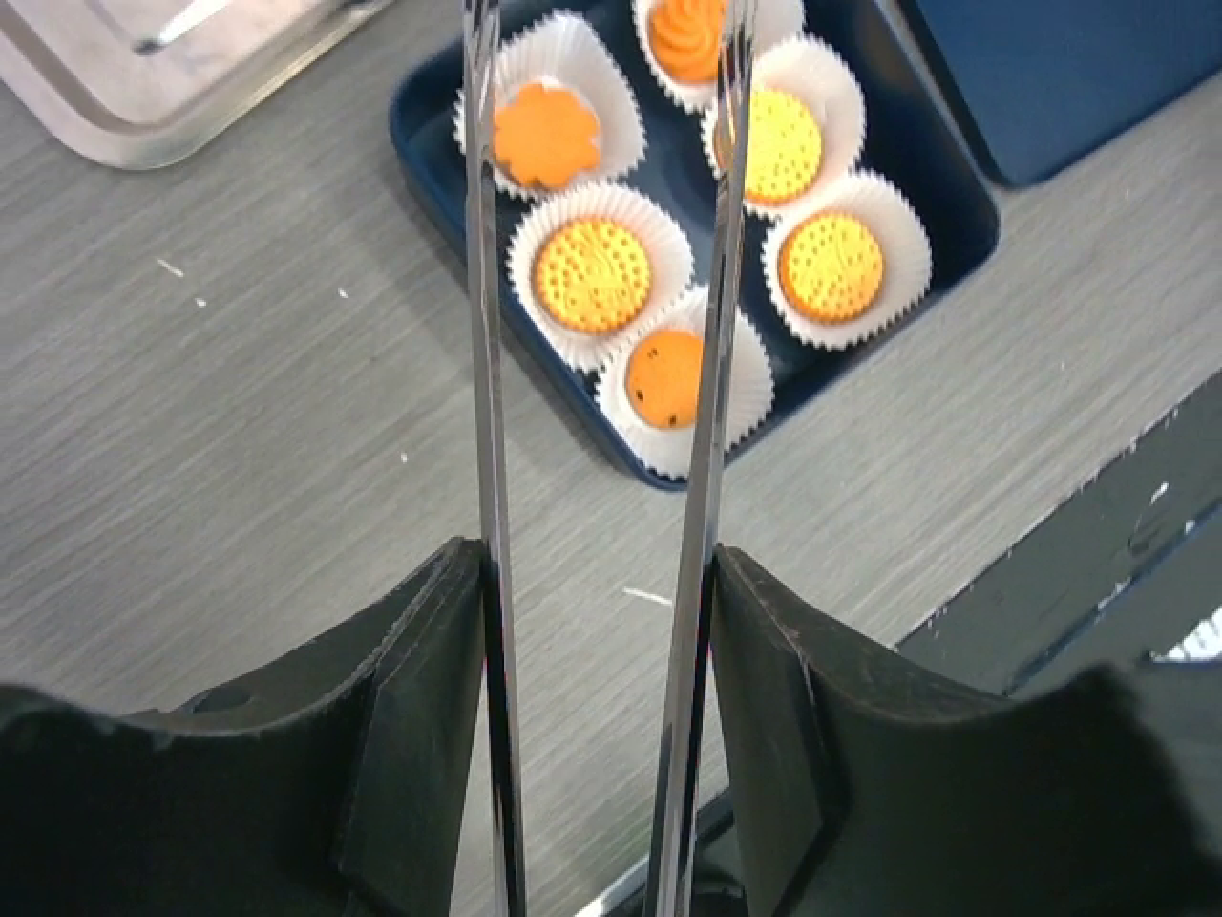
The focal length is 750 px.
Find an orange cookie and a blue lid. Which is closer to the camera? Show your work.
Orange cookie: pixel (545, 144), depth ~ 30.6 cm
Blue lid: pixel (1045, 77), depth ~ 36.1 cm
Compare the depths: 30.6 < 36.1
Closer to the camera: orange cookie
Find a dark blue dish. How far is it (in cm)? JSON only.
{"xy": [913, 148], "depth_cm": 31.4}
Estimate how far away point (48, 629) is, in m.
0.300
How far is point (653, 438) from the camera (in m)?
0.329
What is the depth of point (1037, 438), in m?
0.376
